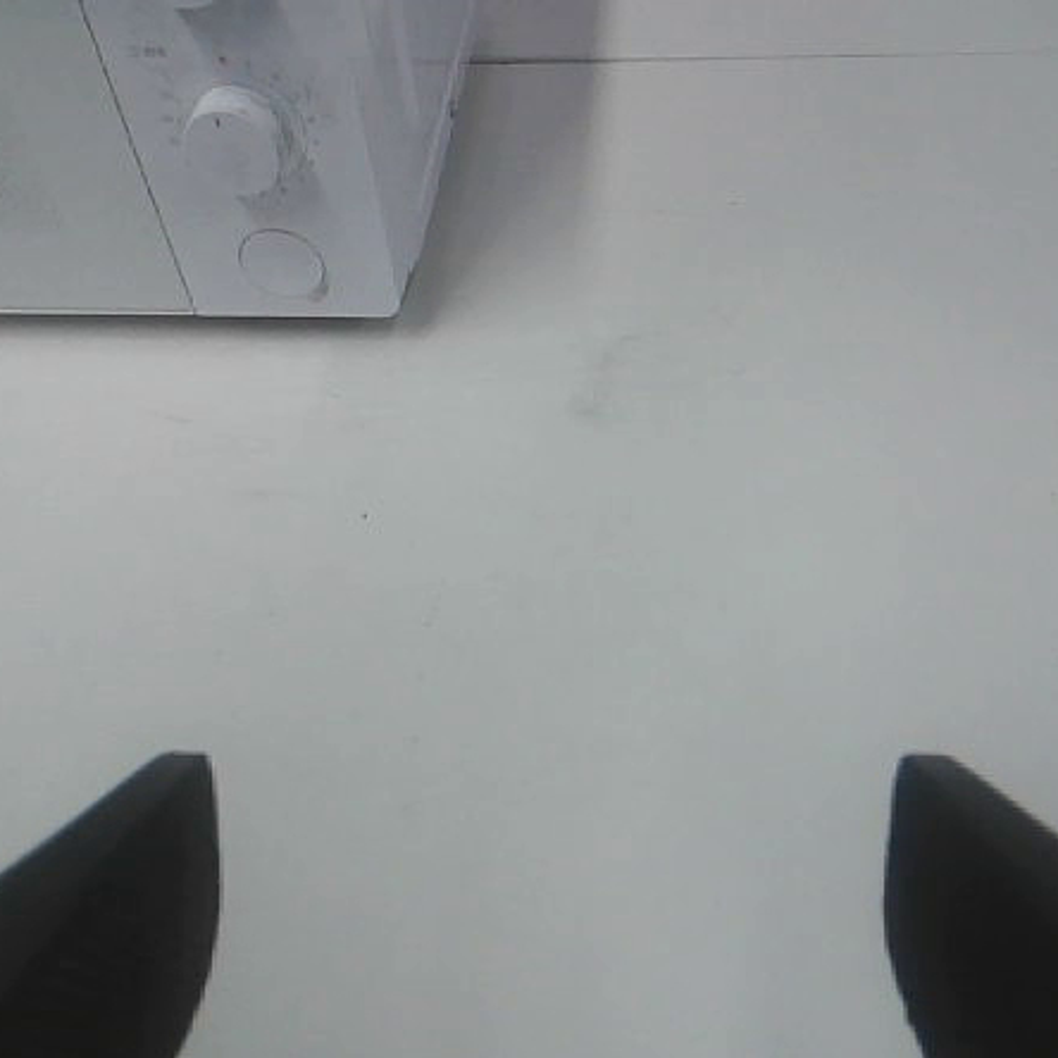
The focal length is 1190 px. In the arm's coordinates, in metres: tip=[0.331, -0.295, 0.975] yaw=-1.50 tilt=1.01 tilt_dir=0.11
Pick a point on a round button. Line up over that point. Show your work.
Round button: at (282, 263)
Where the gripper would land: below the picture
Error right in the picture: about -0.122 m
Error up in the picture: about 0.347 m
Picture right, in the arm's axes = (cos(yaw), sin(yaw)) = (cos(-1.50), sin(-1.50)) = (0.071, -0.997)
Picture up, in the arm's axes = (-sin(yaw), cos(yaw)) = (0.997, 0.071)
Move = error right * picture right + error up * picture up = -0.122 * (0.071, -0.997) + 0.347 * (0.997, 0.071) = (0.337, 0.146) m
Target = tip + move = (0.331, -0.295) + (0.337, 0.146) = (0.668, -0.149) m
Distance to move = sqrt(0.337^2 + 0.146^2) = 0.367 m
Lined up before moving (within 0.02 m)? 0.367 >= 0.02, so no
